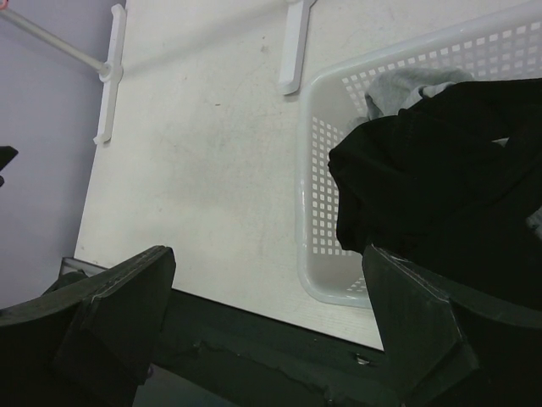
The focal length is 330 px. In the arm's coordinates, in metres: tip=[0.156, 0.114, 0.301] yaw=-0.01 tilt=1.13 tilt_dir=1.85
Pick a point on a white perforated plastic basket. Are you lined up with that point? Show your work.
White perforated plastic basket: at (497, 46)
Where the gripper would land if it went straight down: (399, 256)
Offset right in the image ~ 0.118 m
Offset up in the image ~ 0.195 m
Image right, in the arm's axes = (cos(yaw), sin(yaw)) = (cos(-0.01), sin(-0.01)) = (1.000, -0.010)
Image up, in the arm's axes = (-sin(yaw), cos(yaw)) = (0.010, 1.000)
Move = offset right * image right + offset up * image up = 0.118 * (1.000, -0.010) + 0.195 * (0.010, 1.000) = (0.120, 0.194) m
Goal = tip + move = (0.156, 0.114) + (0.120, 0.194) = (0.276, 0.308) m
Length of the move = sqrt(0.120**2 + 0.194**2) = 0.228 m
Lined up (within 0.02 m)? 0.228 >= 0.02, so no
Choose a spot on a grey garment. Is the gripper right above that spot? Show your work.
Grey garment: at (400, 88)
Where the gripper would land if it went straight down: (399, 256)
Offset right in the image ~ 0.031 m
Offset up in the image ~ 0.166 m
Image right, in the arm's axes = (cos(yaw), sin(yaw)) = (cos(-0.01), sin(-0.01)) = (1.000, -0.010)
Image up, in the arm's axes = (-sin(yaw), cos(yaw)) = (0.010, 1.000)
Move = offset right * image right + offset up * image up = 0.031 * (1.000, -0.010) + 0.166 * (0.010, 1.000) = (0.033, 0.166) m
Goal = tip + move = (0.156, 0.114) + (0.033, 0.166) = (0.189, 0.280) m
Length of the move = sqrt(0.033**2 + 0.166**2) = 0.169 m
Lined up (within 0.02 m)? 0.169 >= 0.02, so no
